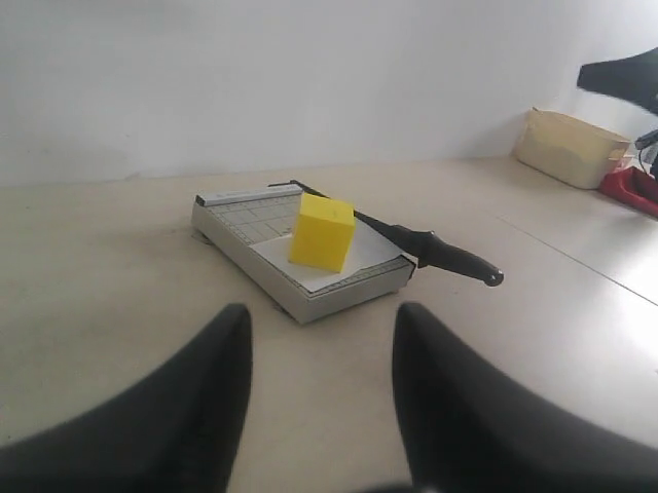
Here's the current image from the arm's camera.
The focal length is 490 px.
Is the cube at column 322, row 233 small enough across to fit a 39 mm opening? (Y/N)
N.
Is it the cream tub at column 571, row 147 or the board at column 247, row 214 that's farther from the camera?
The cream tub.
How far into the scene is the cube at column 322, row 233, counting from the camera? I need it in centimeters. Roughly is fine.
About 53 cm.
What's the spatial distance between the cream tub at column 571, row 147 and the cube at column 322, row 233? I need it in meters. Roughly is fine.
About 1.03 m.
